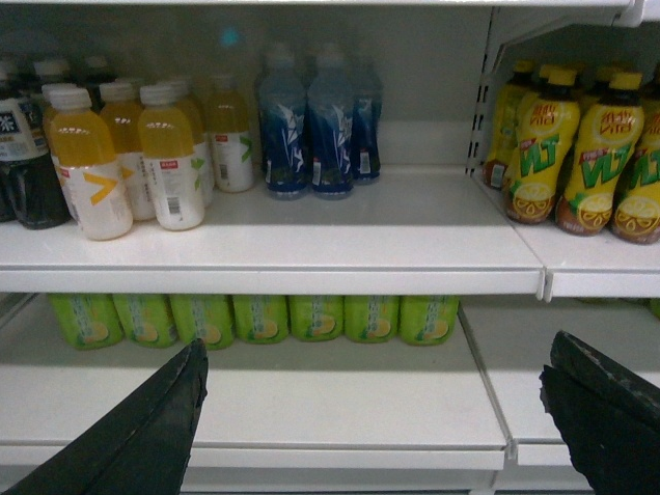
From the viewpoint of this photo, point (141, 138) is 0.53 m away.
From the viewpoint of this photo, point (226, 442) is 0.58 m away.
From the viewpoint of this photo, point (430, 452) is 0.57 m away.
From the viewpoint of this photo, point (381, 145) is 0.77 m away.
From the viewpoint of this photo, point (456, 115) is 0.74 m away.
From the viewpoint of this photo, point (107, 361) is 0.72 m away.
